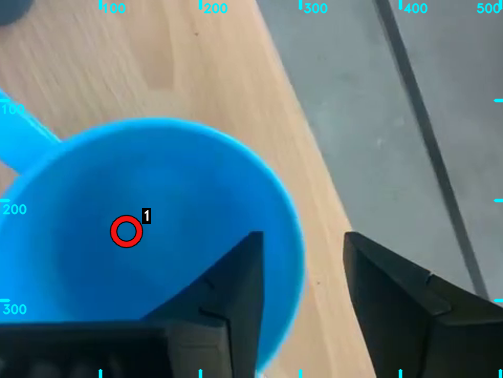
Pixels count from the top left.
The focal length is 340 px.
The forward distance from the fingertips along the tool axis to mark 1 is 0.037 m.
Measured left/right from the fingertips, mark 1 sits 0.078 m left.
